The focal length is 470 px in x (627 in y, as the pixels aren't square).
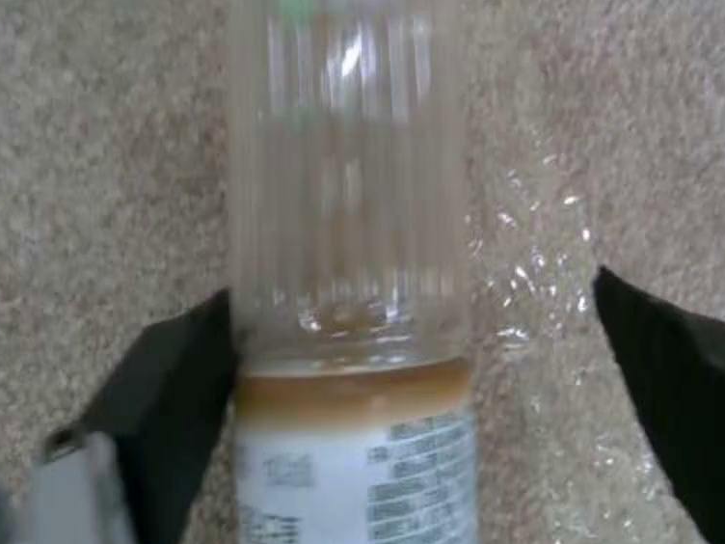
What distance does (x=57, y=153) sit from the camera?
12.6 centimetres

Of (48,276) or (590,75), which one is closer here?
(48,276)

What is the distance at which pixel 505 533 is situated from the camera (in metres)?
0.14

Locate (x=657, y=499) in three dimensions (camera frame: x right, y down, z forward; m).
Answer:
(0.104, 0.060, 0.155)

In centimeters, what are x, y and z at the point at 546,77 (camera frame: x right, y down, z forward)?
(6.3, -5.0, 15.9)

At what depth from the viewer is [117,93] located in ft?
0.43

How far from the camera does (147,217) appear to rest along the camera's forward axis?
0.13 metres

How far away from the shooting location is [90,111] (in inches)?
5.05

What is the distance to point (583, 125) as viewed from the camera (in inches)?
6.34

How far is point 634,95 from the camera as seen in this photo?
0.547ft

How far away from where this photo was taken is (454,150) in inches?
5.89

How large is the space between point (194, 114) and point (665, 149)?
0.529 ft

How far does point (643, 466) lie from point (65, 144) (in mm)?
192

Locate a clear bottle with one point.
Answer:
(352, 271)

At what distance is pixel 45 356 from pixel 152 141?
0.05m

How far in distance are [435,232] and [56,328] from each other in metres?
0.10
